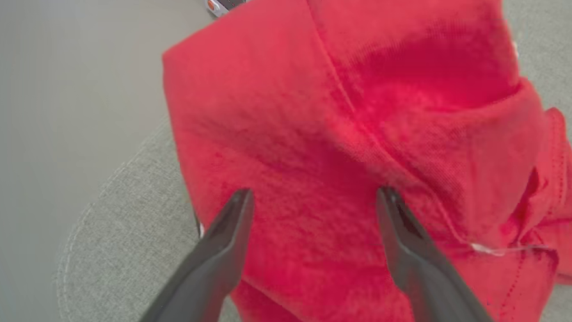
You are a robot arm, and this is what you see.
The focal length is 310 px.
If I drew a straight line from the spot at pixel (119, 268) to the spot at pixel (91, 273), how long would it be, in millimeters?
17 millimeters
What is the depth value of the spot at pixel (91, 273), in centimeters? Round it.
17 centimeters
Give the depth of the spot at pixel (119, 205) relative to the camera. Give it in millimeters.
187 millimeters
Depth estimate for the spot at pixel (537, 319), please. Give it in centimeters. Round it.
13 centimeters
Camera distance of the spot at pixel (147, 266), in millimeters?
167 millimeters
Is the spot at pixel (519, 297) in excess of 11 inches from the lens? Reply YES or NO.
NO
